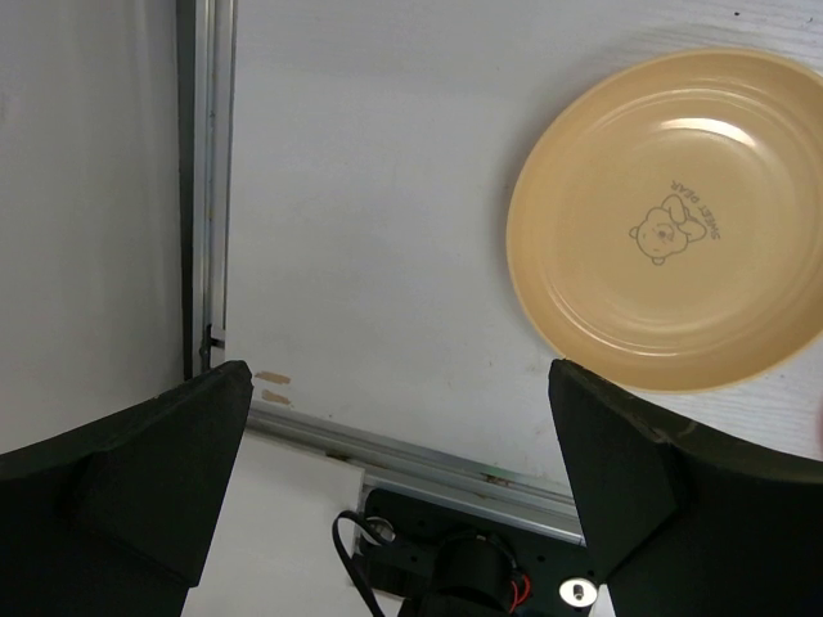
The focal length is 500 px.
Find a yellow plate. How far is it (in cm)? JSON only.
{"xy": [664, 234], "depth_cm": 30.8}
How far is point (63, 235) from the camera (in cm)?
33.7
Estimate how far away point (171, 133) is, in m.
0.402
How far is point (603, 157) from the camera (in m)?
0.302
